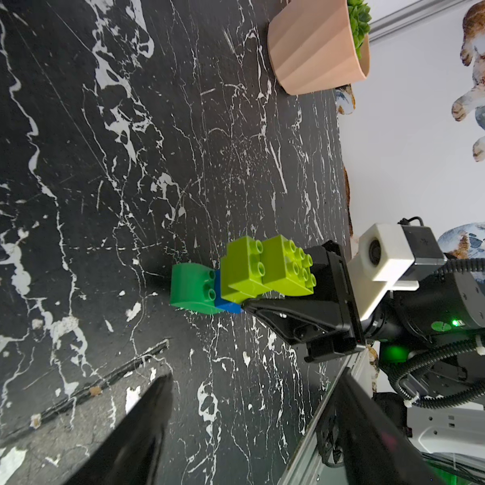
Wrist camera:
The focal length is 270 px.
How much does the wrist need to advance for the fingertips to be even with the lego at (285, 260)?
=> About 4.3 in.
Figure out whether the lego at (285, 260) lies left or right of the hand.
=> Right.
